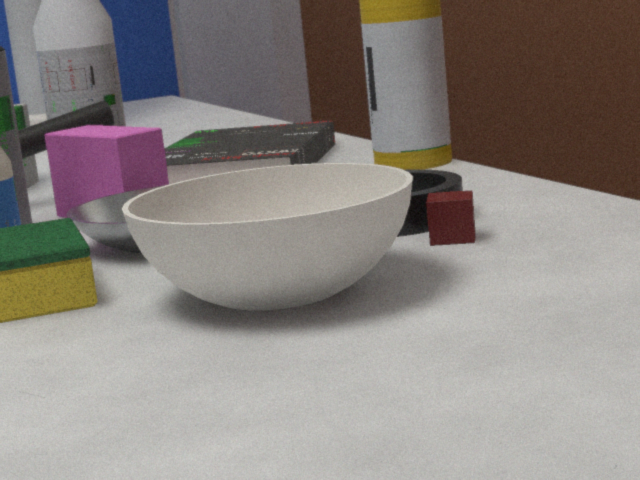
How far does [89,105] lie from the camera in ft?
3.103

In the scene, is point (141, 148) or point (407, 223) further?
point (141, 148)

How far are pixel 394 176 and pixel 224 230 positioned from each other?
127 millimetres

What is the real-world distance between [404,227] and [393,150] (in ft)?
0.742

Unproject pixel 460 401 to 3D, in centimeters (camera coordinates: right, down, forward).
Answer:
(5.3, 6.0, 44.2)

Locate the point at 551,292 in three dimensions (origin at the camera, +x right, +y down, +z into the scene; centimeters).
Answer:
(11.1, 2.5, 56.8)

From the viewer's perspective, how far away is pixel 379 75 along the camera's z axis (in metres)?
0.920

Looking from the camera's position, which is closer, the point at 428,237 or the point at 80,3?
the point at 428,237

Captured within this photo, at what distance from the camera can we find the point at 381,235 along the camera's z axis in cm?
56.8

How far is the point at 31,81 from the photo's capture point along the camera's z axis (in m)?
1.299

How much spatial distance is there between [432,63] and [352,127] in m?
0.792

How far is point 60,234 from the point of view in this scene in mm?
654

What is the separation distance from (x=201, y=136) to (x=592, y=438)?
73.0cm

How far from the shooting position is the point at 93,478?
1.333 feet

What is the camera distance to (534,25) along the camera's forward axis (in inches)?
48.13

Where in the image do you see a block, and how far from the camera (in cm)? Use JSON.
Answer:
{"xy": [103, 162], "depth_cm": 82.8}

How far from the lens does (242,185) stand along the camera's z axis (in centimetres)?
67.3

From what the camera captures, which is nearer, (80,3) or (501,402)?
(501,402)
